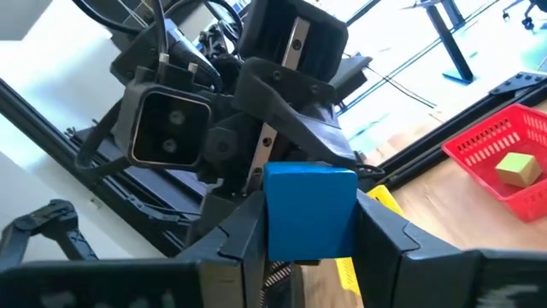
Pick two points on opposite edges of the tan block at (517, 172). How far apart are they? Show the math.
Actual span ≈ 4.0 cm
Edges: (514, 185), (522, 154)
Span in the image = √((522 - 514)² + (185 - 154)²) = 32 px
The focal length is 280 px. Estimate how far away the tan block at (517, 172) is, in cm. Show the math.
Distance = focal length × actual span / span in the image = 280 × 4.0 / 32 = 35.0 cm
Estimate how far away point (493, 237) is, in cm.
33.3
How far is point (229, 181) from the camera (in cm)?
18.5
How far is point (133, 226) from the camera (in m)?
0.565
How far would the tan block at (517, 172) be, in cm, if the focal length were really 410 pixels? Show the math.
Distance = focal length × actual span / span in the image = 410 × 4.0 / 32 = 51.2 cm
